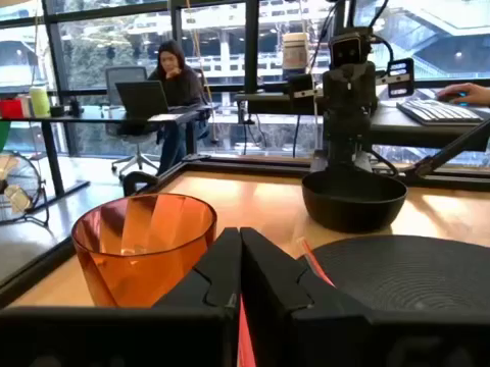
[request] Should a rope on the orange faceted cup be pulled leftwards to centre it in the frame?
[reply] No
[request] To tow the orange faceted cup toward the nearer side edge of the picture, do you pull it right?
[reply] No
